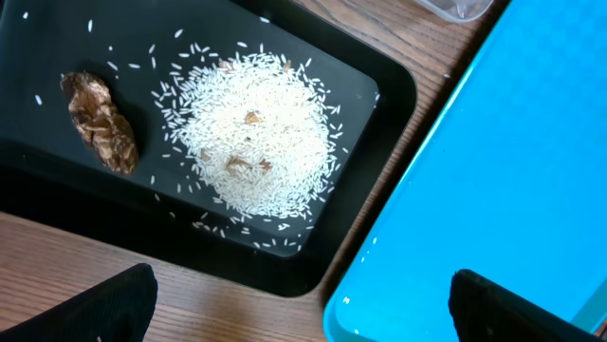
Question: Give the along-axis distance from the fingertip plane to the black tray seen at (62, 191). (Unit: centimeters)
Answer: 11.9 cm

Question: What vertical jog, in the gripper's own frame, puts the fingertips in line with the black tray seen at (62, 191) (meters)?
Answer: 0.036 m down

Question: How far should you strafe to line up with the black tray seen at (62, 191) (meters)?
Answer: 0.173 m left

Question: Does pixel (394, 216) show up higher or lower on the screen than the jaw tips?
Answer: higher

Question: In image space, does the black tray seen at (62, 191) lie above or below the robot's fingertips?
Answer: above

